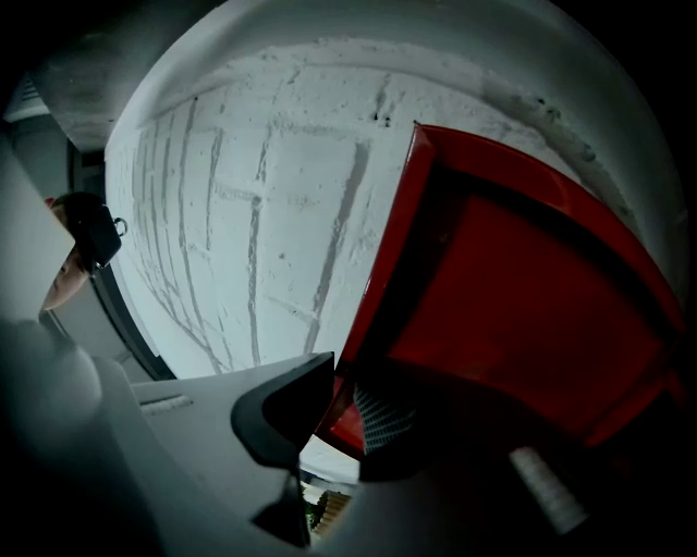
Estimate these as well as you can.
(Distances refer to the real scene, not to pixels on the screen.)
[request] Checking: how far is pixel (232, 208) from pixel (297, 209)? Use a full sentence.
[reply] Taking depth into account, pixel (232, 208) and pixel (297, 209) are 2.8 inches apart.
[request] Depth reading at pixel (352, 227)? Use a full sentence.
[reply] Pixel (352, 227) lies at roughly 4.1 inches from the camera.
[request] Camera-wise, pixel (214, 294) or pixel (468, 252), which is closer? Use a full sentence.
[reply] Of the two, pixel (214, 294) and pixel (468, 252), the one nearest the camera is pixel (468, 252).
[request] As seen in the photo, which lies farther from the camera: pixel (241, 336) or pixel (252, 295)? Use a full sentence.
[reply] Ranking pixel (241, 336) and pixel (252, 295) by depth, the farther comes out as pixel (241, 336).
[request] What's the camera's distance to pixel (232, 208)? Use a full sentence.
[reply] From the viewpoint of this photo, pixel (232, 208) is 4.9 inches away.
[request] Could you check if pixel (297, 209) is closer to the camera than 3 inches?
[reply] No.
